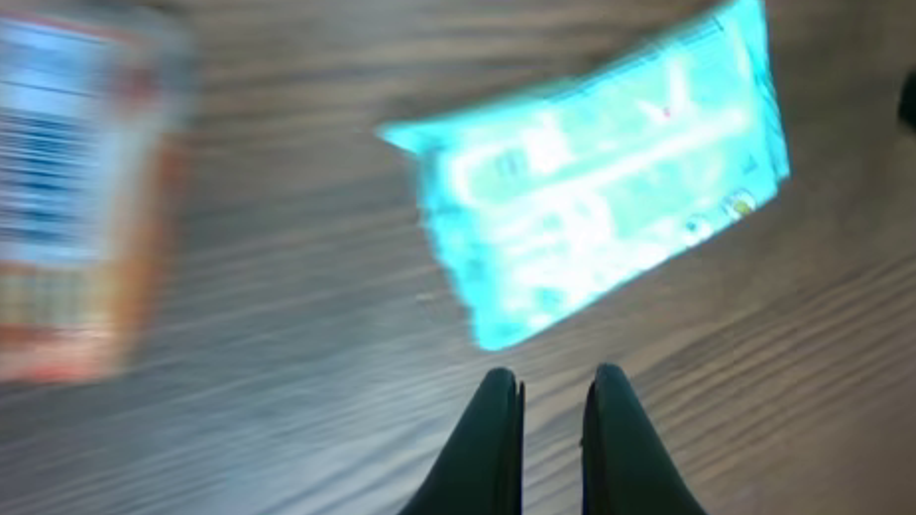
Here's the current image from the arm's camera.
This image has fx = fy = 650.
To bring the pale teal packet near 589,173 to the orange packet near 82,76, is the motion to the right or to the left in the image?
left

Picture-wise, does getting the orange packet near 82,76 to the pale teal packet near 589,173 require moving it down or up?
down

